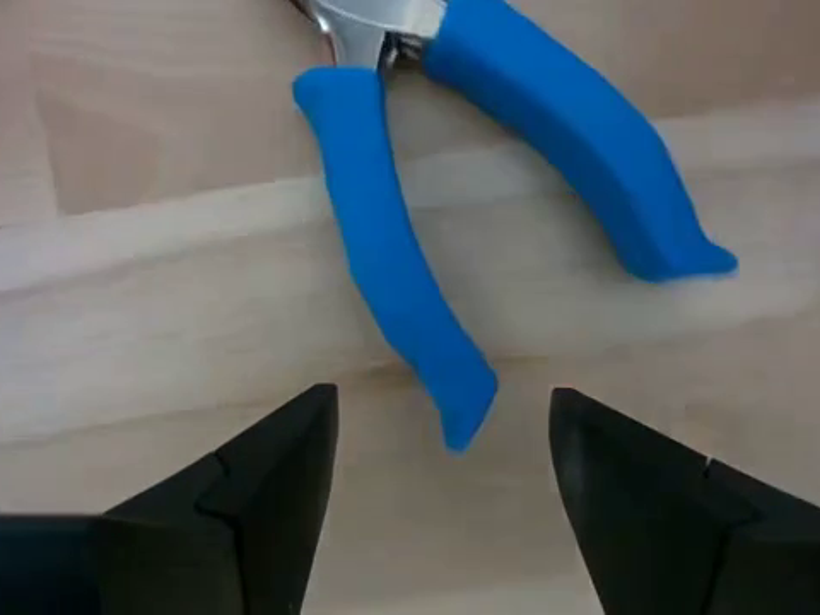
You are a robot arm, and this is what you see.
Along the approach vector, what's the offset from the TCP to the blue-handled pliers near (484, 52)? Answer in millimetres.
9 millimetres.
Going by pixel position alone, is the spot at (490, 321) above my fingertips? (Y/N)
Y.
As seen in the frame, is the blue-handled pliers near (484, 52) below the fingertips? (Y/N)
N.
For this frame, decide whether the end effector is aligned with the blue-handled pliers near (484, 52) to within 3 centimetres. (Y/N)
N.
